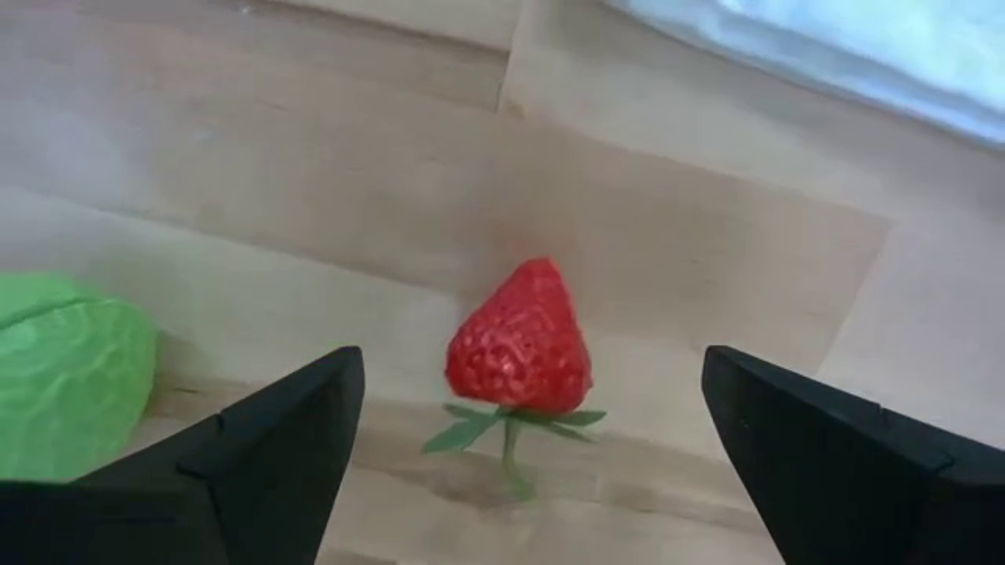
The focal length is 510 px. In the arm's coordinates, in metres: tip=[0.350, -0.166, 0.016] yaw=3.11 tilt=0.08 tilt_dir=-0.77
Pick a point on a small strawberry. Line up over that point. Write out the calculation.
Small strawberry: at (518, 353)
Where the gripper would land: (549, 368)
Gap right in the image ≈ -0.006 m
Gap up in the image ≈ 0.006 m
Image right, in the arm's axes = (cos(yaw), sin(yaw)) = (cos(3.11), sin(3.11)) = (-1.000, 0.032)
Image up, in the arm's axes = (-sin(yaw), cos(yaw)) = (-0.032, -1.000)
Move = gap right * image right + gap up * image up = -0.006 * (-1.000, 0.032) + 0.006 * (-0.032, -1.000) = (0.006, -0.006) m
Goal = tip + move = (0.350, -0.166) + (0.006, -0.006) = (0.356, -0.172) m
Length of the move = sqrt(0.006^2 + (-0.006)^2) = 0.008 m
Already lined up (within 0.02 m)? 0.008 < 0.02, so yes
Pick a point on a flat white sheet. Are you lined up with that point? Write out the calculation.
Flat white sheet: at (817, 46)
Where the gripper would land: (549, 368)
Gap right in the image ≈ 0.051 m
Gap up in the image ≈ 0.065 m
Image right, in the arm's axes = (cos(yaw), sin(yaw)) = (cos(3.11), sin(3.11)) = (-1.000, 0.032)
Image up, in the arm's axes = (-sin(yaw), cos(yaw)) = (-0.032, -1.000)
Move = gap right * image right + gap up * image up = 0.051 * (-1.000, 0.032) + 0.065 * (-0.032, -1.000) = (-0.053, -0.063) m
Goal = tip + move = (0.350, -0.166) + (-0.053, -0.063) = (0.297, -0.229) m
Length of the move = sqrt((-0.053)^2 + (-0.063)^2) = 0.082 m
Lined up (within 0.02 m)? 0.082 >= 0.02, so no
